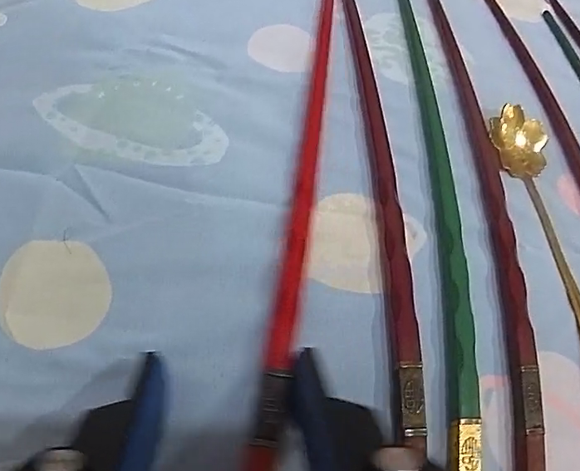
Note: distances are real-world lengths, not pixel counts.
point-to-point distance pixel column 535, row 160–pixel column 64, row 411 ... 17.3 cm
spatial distance pixel column 495, row 358 to pixel column 152, row 338 ... 9.6 cm
nearest pick (pixel column 495, row 358, pixel column 124, row 53) ... pixel column 495, row 358
larger camera distance pixel column 535, row 160 or pixel column 64, row 411 ... pixel column 535, row 160
measured depth of pixel column 307, row 414 ... 10.3 cm
estimated 3D distance, pixel column 307, row 414 to pixel column 98, row 385 ... 5.5 cm
pixel column 98, row 385 observed depth ... 12.0 cm
pixel column 152, row 338 depth value ... 12.9 cm
